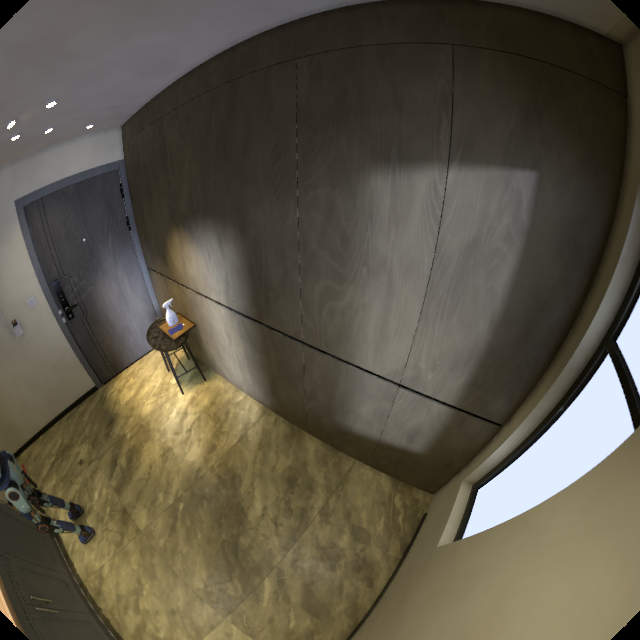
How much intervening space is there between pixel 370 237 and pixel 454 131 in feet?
1.525

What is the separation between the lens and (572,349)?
0.536 metres

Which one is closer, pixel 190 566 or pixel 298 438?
pixel 190 566

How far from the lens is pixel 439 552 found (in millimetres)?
735

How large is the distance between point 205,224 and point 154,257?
112.8 cm

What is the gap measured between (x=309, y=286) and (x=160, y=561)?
2.050m

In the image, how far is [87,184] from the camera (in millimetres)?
1433

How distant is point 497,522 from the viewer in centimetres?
61.5

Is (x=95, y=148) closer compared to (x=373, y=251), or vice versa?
(x=373, y=251)

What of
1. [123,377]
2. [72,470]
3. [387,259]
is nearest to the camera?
[387,259]

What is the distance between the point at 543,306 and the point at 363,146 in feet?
2.546

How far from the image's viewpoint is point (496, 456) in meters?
0.869

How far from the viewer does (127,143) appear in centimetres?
149.0

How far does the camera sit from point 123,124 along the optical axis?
55.16 inches

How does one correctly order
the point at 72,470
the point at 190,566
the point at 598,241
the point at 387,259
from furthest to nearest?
the point at 72,470, the point at 190,566, the point at 387,259, the point at 598,241

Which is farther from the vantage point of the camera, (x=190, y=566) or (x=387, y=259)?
(x=190, y=566)

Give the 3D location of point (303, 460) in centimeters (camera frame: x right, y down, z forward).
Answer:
(-12.4, 105.2, 175.5)

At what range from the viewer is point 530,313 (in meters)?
0.652

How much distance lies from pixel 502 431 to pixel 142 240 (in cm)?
312.2

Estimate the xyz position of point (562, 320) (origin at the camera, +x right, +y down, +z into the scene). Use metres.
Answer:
(0.786, 0.002, 0.585)

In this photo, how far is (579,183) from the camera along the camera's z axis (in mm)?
382

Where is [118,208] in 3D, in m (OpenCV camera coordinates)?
(-1.929, -1.067, 1.809)

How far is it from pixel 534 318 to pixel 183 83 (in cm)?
200.3
